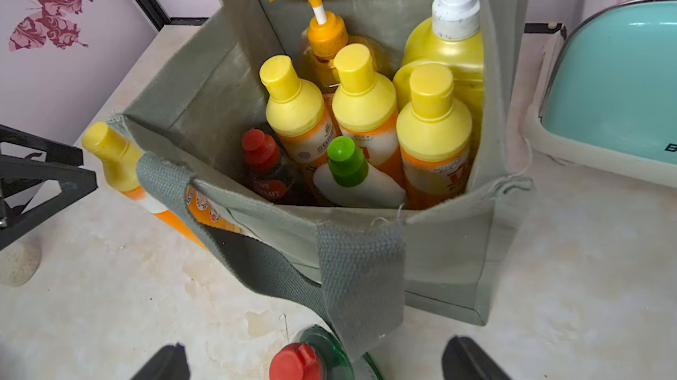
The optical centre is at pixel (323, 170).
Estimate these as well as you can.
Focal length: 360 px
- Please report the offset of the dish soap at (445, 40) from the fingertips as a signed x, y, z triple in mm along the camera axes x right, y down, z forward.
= (97, -134, 178)
